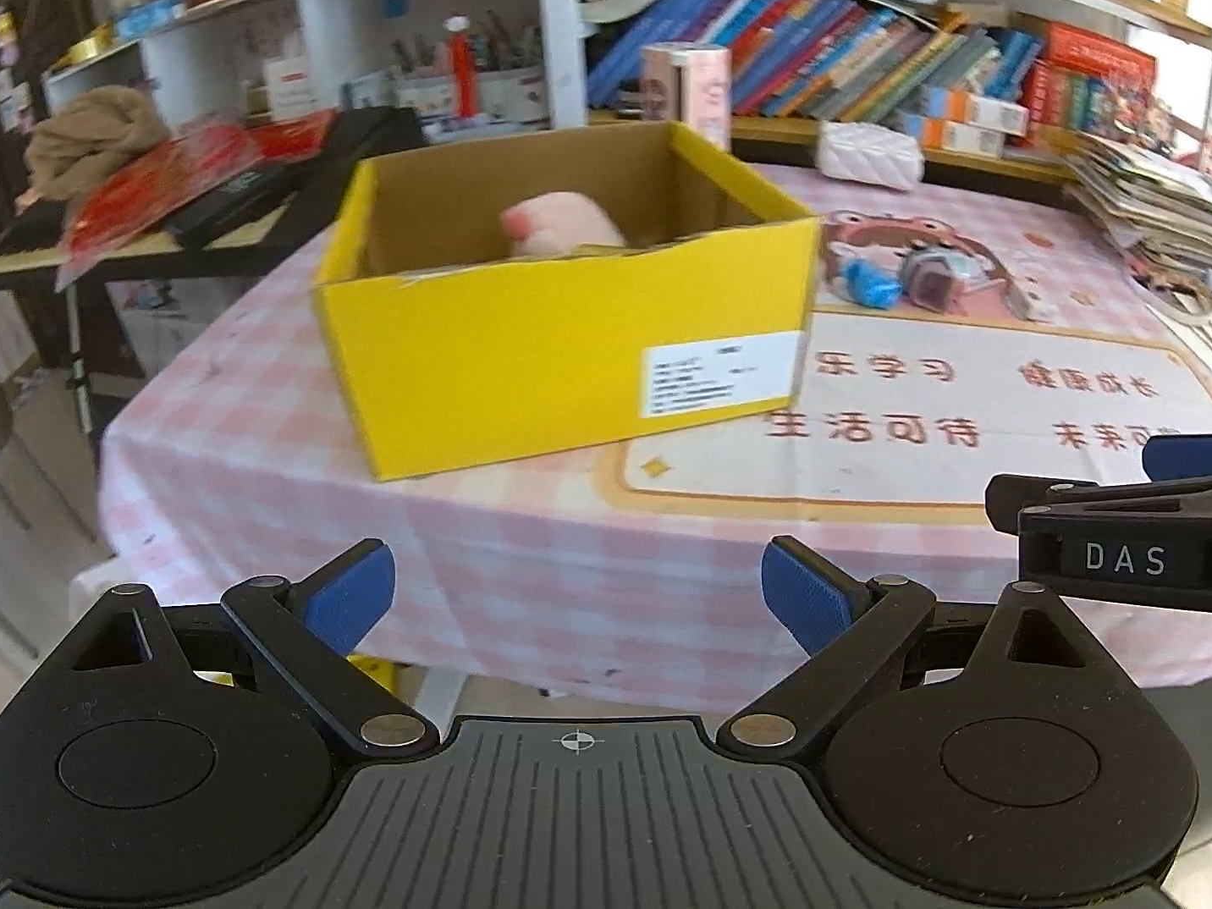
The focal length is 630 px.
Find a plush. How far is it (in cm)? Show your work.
Pixel: (562, 224)
Opposite edges: (505, 231), (609, 217)
Size in the image = √((609 − 505)² + (231 − 217)²) = 105 px
True size ≈ 7.2 cm
Distance = focal length × true size ÷ size in the image = 630 × 7.2 ÷ 105 = 43.2 cm
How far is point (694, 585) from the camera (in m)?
0.297
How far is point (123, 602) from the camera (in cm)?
7.7
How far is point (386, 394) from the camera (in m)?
0.285
